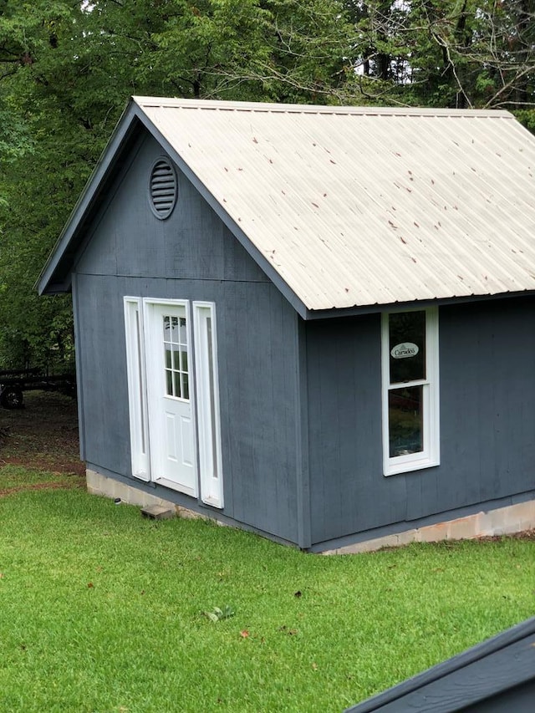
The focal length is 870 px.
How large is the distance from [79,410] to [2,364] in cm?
1550

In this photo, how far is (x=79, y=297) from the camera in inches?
524

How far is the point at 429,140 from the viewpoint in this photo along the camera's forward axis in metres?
12.2

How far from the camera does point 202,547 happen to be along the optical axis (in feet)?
31.1

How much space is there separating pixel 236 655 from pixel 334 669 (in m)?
0.74

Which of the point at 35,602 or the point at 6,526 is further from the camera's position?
the point at 6,526

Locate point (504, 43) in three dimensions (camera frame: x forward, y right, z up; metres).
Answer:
(21.34, 5.81, 7.67)

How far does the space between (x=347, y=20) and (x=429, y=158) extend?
14.3 meters

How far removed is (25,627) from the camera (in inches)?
269

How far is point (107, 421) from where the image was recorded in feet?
42.0

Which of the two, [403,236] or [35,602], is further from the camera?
[403,236]

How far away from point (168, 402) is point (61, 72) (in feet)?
32.5

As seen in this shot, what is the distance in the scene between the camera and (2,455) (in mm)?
17984

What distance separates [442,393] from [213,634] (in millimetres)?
4497

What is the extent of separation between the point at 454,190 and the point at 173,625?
6819mm

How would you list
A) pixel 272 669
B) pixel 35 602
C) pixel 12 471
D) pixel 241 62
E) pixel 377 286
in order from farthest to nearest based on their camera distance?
pixel 241 62 → pixel 12 471 → pixel 377 286 → pixel 35 602 → pixel 272 669

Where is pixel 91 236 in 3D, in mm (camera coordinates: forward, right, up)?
(12719, -2571, 1747)

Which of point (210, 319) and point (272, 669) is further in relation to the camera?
point (210, 319)

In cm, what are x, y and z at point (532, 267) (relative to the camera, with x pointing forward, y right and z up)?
(1027, 313, 105)

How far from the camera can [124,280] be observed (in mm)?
12016

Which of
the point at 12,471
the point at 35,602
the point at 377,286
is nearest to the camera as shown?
the point at 35,602

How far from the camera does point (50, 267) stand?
516 inches

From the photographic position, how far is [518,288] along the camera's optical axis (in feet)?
32.1
